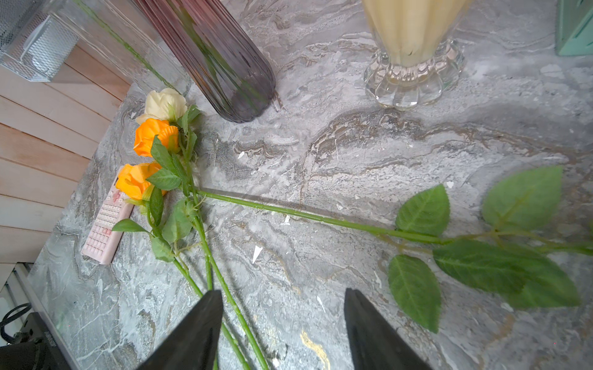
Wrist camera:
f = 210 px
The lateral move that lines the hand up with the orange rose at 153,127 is 0.203 m to the left.
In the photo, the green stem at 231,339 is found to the left of the gripper.
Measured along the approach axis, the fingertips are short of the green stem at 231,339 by 0.058 m.
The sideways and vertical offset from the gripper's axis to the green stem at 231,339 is 0.054 m to the left and 0.138 m down.
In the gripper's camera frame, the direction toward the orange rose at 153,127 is up.
